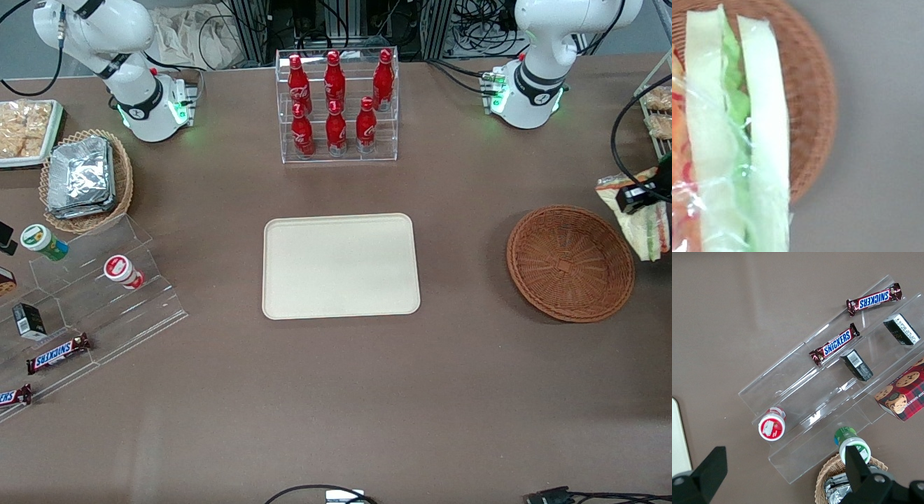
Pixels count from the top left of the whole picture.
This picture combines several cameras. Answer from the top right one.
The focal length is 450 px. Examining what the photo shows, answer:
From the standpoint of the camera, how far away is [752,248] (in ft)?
0.399

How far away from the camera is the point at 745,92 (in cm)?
13.0

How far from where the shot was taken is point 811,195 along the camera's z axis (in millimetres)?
575

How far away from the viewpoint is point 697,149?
4.84 inches

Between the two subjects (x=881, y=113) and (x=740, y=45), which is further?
(x=881, y=113)

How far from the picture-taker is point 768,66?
0.134 m

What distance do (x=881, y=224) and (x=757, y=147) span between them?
0.491m

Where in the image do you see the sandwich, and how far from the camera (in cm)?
[704,184], 12.2 cm

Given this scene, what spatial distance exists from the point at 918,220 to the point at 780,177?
497 millimetres

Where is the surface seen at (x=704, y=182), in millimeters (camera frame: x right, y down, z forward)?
(-26, 16, 122)

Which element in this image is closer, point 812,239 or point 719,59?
point 719,59

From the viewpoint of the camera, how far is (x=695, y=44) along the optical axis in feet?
0.432

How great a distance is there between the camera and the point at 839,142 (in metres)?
0.557

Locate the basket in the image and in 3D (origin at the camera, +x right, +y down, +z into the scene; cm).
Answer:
[807,84], at (0.9, -4.6, 50.2)

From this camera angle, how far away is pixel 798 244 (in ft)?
1.948

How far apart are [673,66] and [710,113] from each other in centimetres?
1.8

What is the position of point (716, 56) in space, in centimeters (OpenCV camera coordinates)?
(-2.4, -2.1, 13.1)

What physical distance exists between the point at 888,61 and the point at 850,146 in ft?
0.369

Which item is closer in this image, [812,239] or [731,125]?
[731,125]
